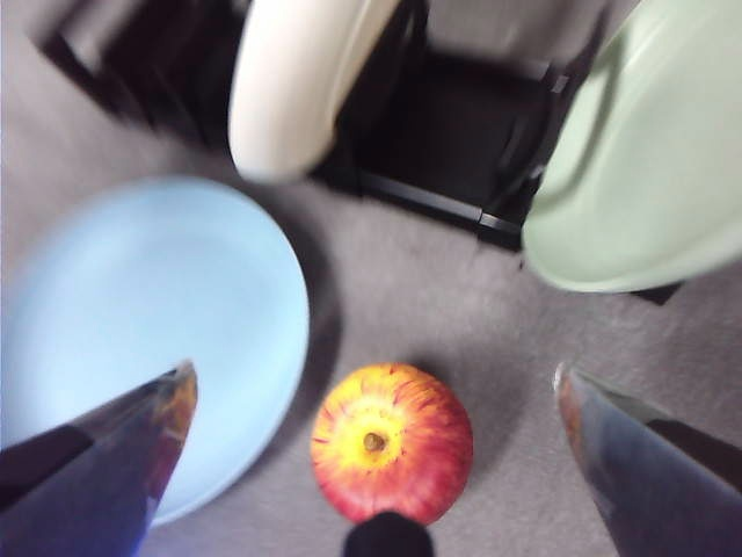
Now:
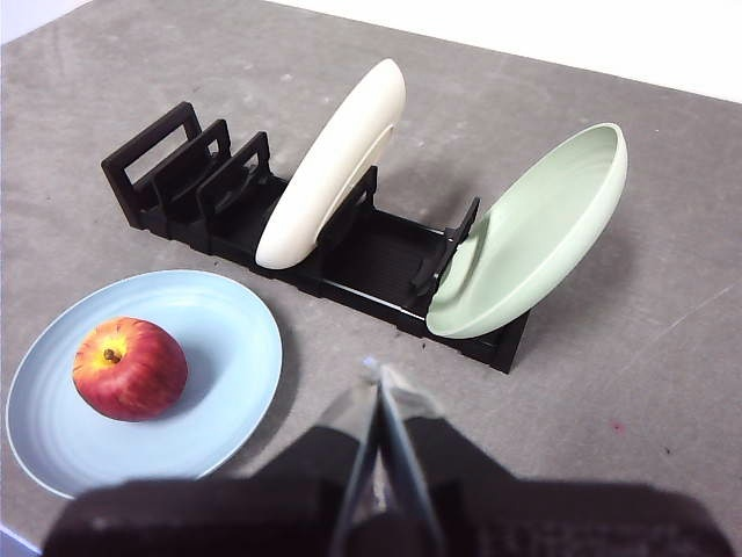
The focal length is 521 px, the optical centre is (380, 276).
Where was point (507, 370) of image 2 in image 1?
[661, 299]
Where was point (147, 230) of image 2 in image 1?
[131, 126]
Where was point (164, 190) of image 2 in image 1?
[124, 70]
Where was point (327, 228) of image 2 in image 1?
[347, 102]
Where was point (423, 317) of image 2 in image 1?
[518, 226]
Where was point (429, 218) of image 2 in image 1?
[521, 47]
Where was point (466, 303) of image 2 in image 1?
[590, 196]
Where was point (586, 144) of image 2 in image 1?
out of view
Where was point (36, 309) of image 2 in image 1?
[19, 253]
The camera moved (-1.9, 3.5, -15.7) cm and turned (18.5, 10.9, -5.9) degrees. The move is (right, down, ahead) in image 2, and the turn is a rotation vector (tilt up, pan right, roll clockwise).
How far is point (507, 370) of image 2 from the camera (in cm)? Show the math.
Same point in image 1: (661, 299)
Lens distortion: small
Corrected for the turn = (661, 299) rotated by (-18.5, -10.9, 5.9) degrees = (546, 492)
Disparity in y = 492 - 370 = 122 px
Pixels from centre = 492 - 276 = 216 px
Depth = (focal length * move down - pixels from centre * move ahead) / disparity = (521 * 3.5 - 216 * (-15.7)) / 122 = (1823.5 - (-3391.2)) / 122 = 5214.7 / 122 = 42.7 cm
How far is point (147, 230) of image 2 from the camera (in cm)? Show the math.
Same point in image 1: (131, 126)
Lens distortion: small
Corrected for the turn = (131, 126) rotated by (-18.5, -10.9, 5.9) degrees = (22, 260)
Disparity in x = 22 - 147 = -125 px
Pixels from centre = 22 - 380 = -358 px
Depth = (focal length * move right - pixels from centre * move ahead) / disparity = (521 * (-1.9) - (-358) * (-15.7)) / (-125) = (-989.9 - 5620.6) / (-125) = -6610.5 / (-125) = 52.9 cm
